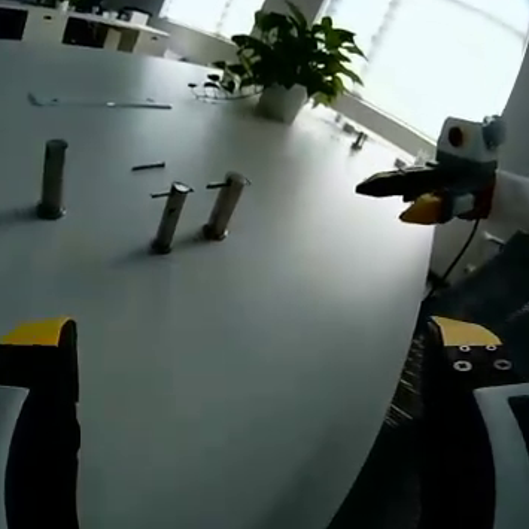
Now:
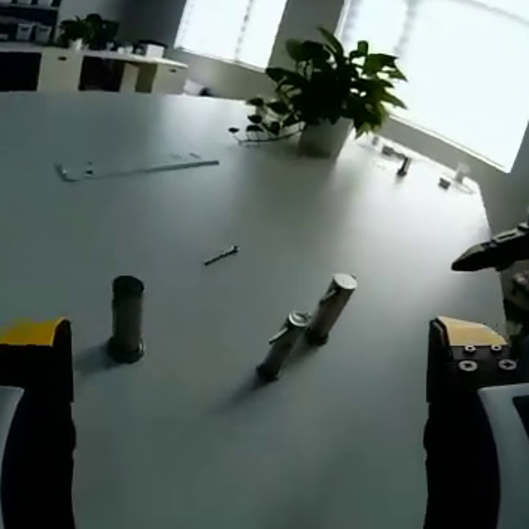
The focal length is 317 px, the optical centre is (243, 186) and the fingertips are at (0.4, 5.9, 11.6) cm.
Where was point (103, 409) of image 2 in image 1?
[17, 249]
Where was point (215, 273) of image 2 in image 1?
[140, 178]
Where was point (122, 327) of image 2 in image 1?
[47, 181]
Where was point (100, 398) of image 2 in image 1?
[17, 241]
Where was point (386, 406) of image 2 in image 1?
[269, 300]
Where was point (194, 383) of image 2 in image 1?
[96, 242]
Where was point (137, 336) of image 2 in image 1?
[58, 198]
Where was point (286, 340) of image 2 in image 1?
[171, 205]
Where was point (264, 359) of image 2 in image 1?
[157, 233]
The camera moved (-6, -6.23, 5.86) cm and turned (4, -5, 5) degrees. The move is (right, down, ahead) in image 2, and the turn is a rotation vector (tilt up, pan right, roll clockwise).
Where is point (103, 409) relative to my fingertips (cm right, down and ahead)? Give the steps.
Same point in image 1: (17, 249)
Lens distortion: too large to triangulate
Depth ~ 14.4 cm
Right of the camera ~ -8.6 cm
Down from the camera ~ 13.6 cm
Offset = (right, down, depth) - fingertips = (-8.6, 13.6, 14.4) - (0.4, 5.9, 11.6) = (-9.0, 7.7, 2.8) cm
Would closing now pinch that exact spot? no
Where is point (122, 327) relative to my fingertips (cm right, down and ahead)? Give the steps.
Same point in image 1: (47, 181)
Lens distortion: too large to triangulate
Depth ~ 17.1 cm
Right of the camera ~ -7.4 cm
Down from the camera ~ 8.6 cm
Offset = (right, down, depth) - fingertips = (-7.4, 8.6, 17.1) - (0.4, 5.9, 11.6) = (-7.8, 2.7, 5.5) cm
Would closing now pinch that exact spot? no
